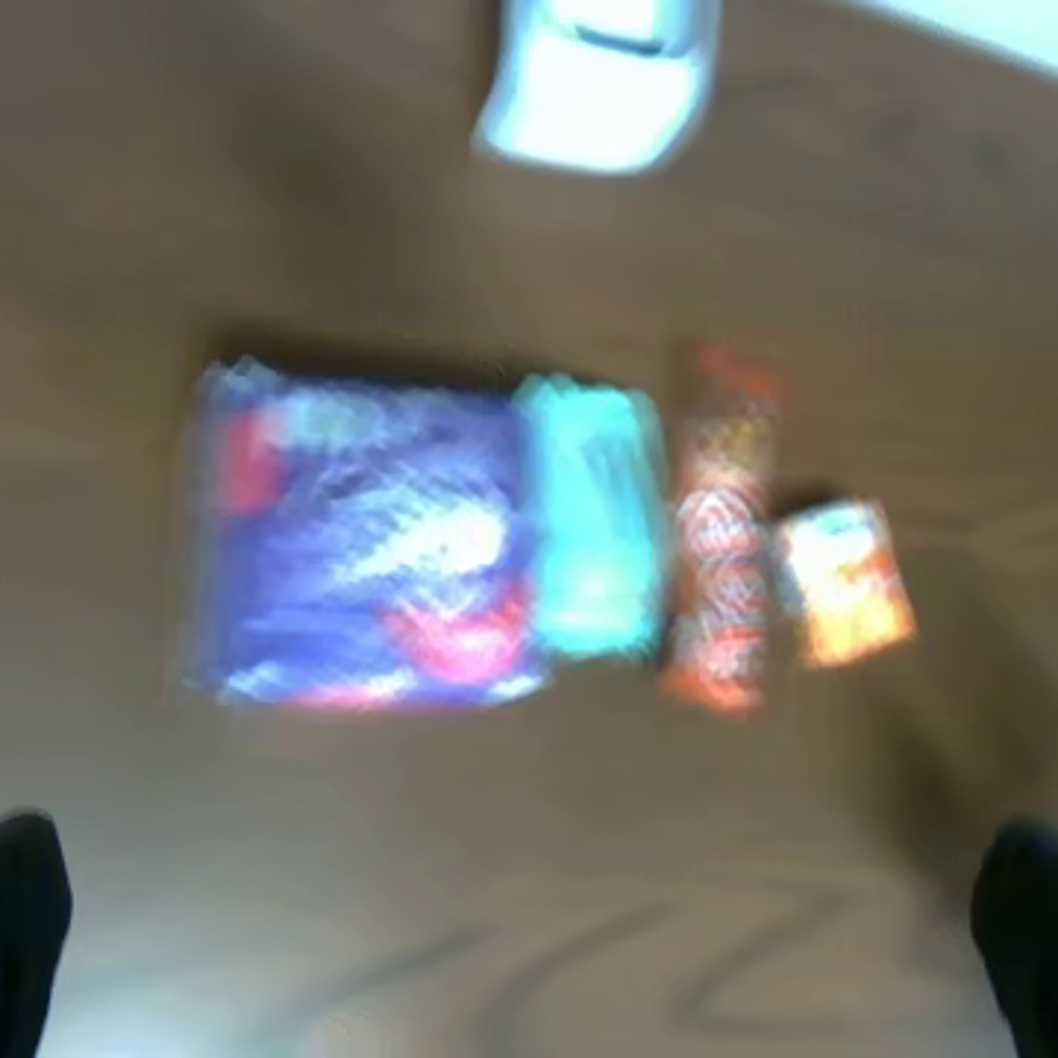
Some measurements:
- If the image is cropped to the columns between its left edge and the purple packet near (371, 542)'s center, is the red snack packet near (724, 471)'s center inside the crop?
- No.
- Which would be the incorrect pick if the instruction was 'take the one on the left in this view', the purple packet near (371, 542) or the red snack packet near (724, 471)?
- The red snack packet.
